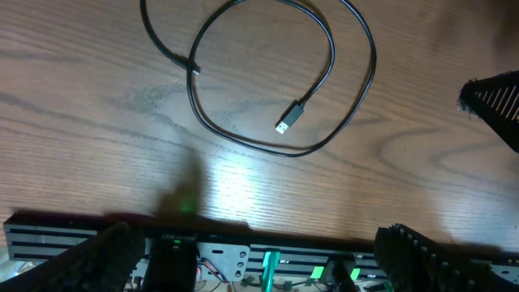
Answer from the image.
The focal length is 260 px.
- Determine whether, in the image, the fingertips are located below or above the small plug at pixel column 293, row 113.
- below
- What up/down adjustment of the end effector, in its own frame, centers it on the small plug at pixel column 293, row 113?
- down: 32 mm
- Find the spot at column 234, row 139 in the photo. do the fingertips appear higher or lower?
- lower
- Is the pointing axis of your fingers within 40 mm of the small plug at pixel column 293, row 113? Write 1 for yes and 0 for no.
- 0
